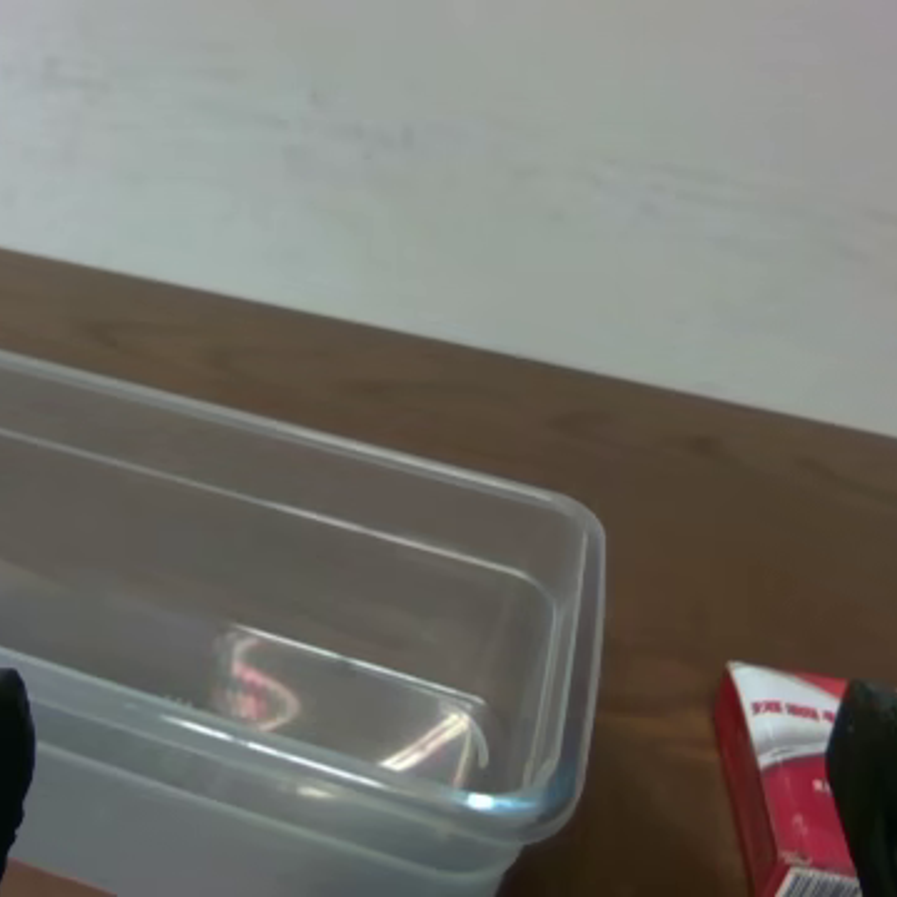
(1) Give the lateral move that would center the gripper on the container at 290,609. A rough figure will do. Say it as you would aloud.
Solution: left by six centimetres
(2) How far away from the viewer does the container at 290,609 sit? A rough figure will do. Say it as you would aloud.
Solution: thirty-four centimetres
